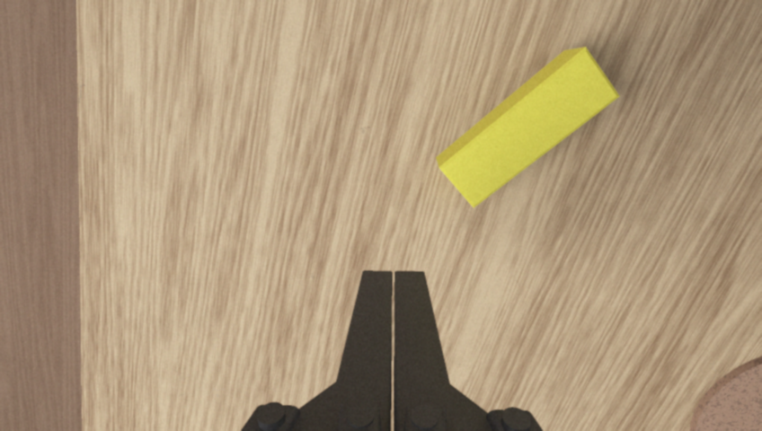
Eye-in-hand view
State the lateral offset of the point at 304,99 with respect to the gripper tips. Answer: 0.040 m to the left.
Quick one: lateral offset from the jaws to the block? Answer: From here, 0.050 m to the right.
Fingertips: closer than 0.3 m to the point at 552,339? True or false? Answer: True.
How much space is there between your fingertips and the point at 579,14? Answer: About 0.134 m straight-line.
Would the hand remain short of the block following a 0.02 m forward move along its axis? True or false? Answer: True.
